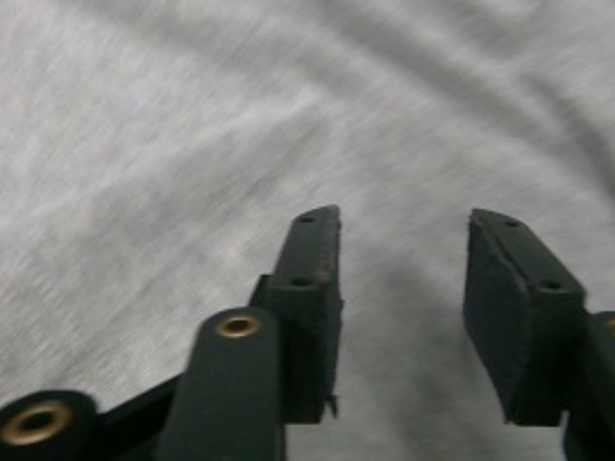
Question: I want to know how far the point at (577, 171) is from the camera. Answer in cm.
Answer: 14.0

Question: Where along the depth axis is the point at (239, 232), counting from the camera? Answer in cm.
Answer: 15.0

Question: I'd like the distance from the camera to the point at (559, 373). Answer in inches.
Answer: 2.9

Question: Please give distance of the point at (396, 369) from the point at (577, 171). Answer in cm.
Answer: 8.0

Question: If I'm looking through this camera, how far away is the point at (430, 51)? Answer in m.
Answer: 0.164

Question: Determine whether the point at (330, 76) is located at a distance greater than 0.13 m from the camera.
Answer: Yes.

